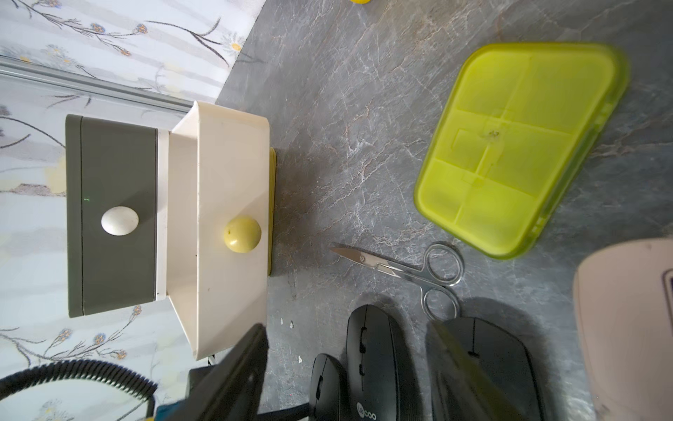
TCP correction for the lime-green pill box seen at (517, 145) - right by 8 cm, up by 6 cm
